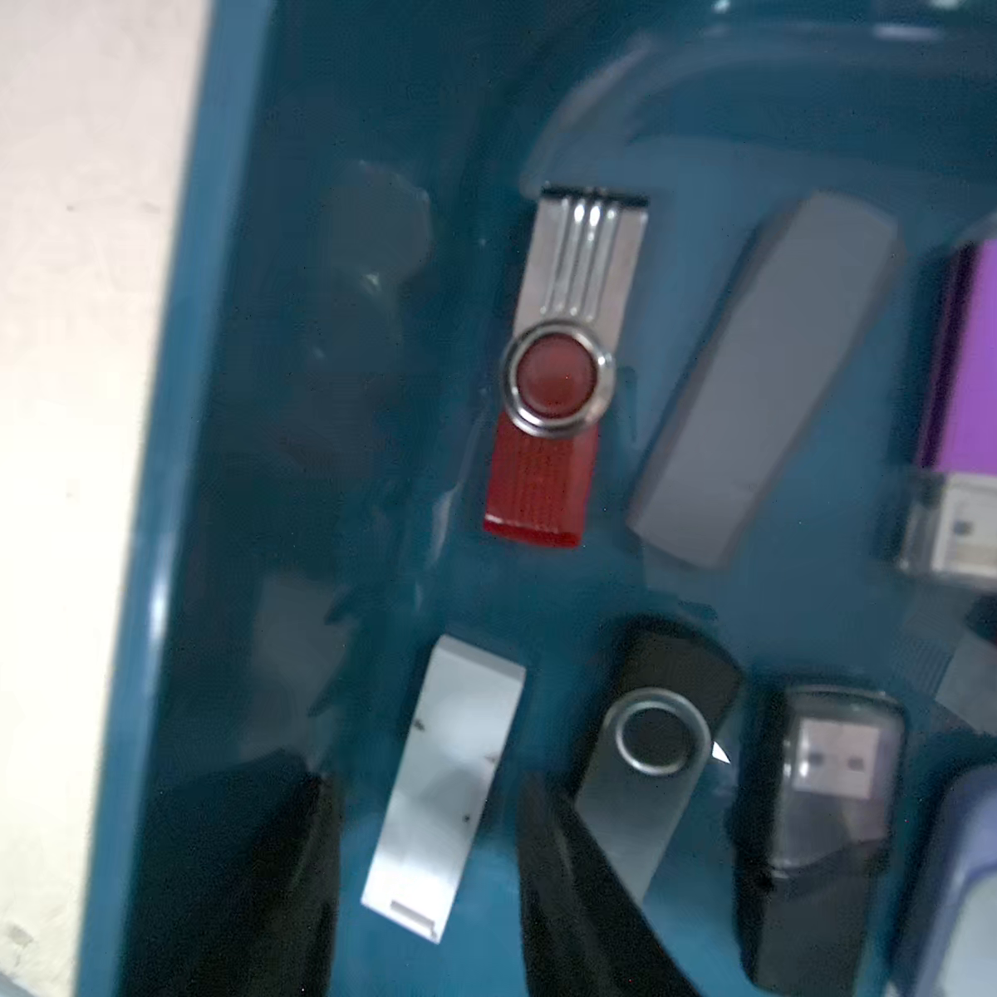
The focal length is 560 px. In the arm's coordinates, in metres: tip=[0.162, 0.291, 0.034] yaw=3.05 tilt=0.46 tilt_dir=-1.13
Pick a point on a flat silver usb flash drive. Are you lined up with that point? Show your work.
Flat silver usb flash drive: at (448, 784)
Going straight down, the gripper lands at: (450, 768)
Error right in the picture ≈ -0.001 m
Error up in the picture ≈ -0.003 m
Picture right, in the arm's axes = (cos(yaw), sin(yaw)) = (cos(3.05), sin(3.05)) = (-0.996, 0.091)
Picture up, in the arm's axes = (-sin(yaw), cos(yaw)) = (-0.091, -0.996)
Move = error right * picture right + error up * picture up = -0.001 * (-0.996, 0.091) + (-0.003) * (-0.091, -0.996) = (0.001, 0.003) m
Target = tip + move = (0.162, 0.291) + (0.001, 0.003) = (0.163, 0.294) m
Length of the move = sqrt(0.001^2 + 0.003^2) = 0.003 m
Lined up (within 0.02 m)? 0.003 < 0.02, so yes
